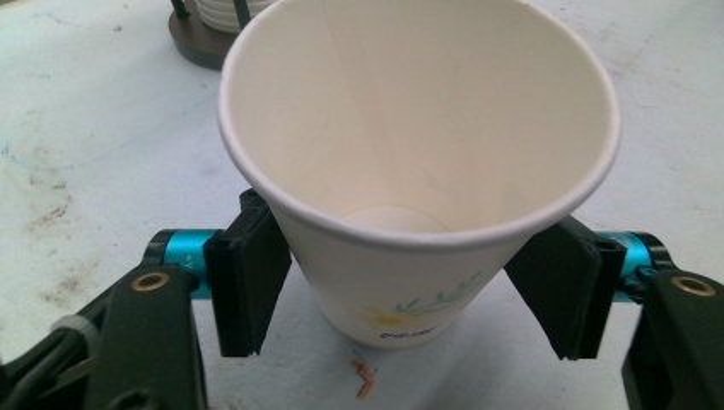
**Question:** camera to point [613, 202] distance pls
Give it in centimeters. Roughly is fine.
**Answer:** Point [613, 202] sits about 15 cm away.

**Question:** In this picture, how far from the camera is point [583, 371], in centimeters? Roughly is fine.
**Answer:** Estimated at 11 cm.

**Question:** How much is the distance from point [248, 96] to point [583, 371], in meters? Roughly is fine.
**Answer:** I get 0.12 m.

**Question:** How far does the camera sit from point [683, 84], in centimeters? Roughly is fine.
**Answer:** The depth is 20 cm.

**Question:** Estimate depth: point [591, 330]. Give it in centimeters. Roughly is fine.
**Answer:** Roughly 7 cm.

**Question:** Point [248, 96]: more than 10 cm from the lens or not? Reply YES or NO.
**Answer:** NO.

